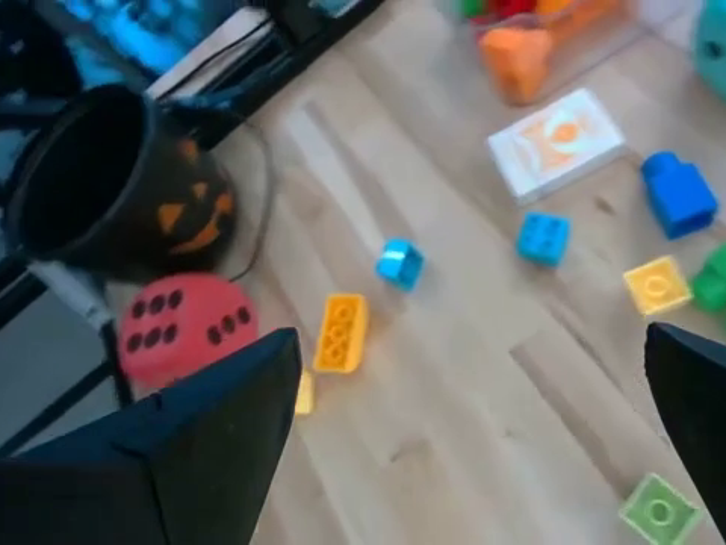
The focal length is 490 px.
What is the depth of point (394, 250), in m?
0.398
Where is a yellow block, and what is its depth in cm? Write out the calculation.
Pixel: (657, 282)
Edges: (632, 297), (682, 276)
Apparent size = √((682 - 632)² + (297 - 276)²) = 54 px
Physical size ≈ 3.5 cm
Depth = focal length · physical size / apparent size = 490 · 3.5 / 54 = 31.8 cm
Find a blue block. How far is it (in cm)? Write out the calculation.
Pixel: (684, 203)
Edges: (658, 153), (696, 229)
Apparent size = √((696 - 658)² + (229 - 153)²) = 85 px
Physical size ≈ 6.0 cm
Depth = focal length · physical size / apparent size = 490 · 6.0 / 85 = 34.6 cm
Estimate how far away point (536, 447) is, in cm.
33.7
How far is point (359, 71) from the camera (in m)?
0.537
